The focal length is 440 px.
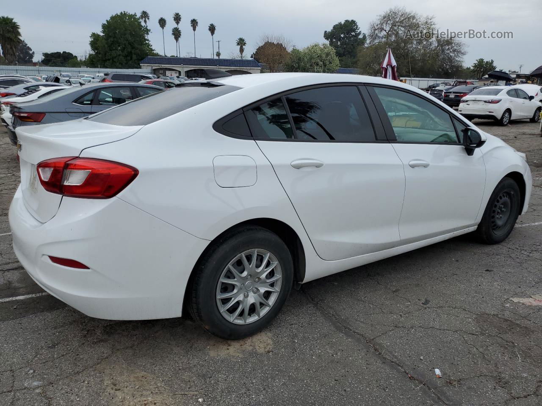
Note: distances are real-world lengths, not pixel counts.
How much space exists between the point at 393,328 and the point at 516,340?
2.51 ft

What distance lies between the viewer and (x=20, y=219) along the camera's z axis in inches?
105

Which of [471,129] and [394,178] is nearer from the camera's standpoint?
[394,178]

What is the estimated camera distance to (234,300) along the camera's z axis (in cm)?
266

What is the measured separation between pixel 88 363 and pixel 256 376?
0.97 m

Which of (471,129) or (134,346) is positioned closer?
(134,346)

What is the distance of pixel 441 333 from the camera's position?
2.91 m

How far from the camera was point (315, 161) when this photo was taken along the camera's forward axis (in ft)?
9.30

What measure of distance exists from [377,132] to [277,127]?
2.88 ft

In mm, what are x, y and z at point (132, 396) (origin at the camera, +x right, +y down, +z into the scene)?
(-706, 991, 2270)

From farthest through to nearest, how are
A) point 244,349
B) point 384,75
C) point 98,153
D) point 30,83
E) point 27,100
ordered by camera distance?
1. point 30,83
2. point 384,75
3. point 27,100
4. point 244,349
5. point 98,153

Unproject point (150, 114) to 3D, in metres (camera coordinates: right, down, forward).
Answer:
(-0.73, -0.54, 2.72)

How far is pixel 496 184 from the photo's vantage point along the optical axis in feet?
13.8

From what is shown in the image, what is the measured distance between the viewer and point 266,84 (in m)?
2.88

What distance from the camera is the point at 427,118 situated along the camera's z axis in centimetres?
379

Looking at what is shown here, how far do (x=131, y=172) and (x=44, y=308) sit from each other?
61.4 inches

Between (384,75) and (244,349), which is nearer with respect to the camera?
(244,349)

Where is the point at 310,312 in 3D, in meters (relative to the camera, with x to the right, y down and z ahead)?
(0.28, 0.78, 3.17)

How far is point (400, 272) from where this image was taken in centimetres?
390

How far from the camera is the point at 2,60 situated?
247 feet

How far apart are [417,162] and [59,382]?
2.79 m

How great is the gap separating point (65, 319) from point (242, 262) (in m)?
1.35

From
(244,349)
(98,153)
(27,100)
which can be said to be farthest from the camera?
(27,100)
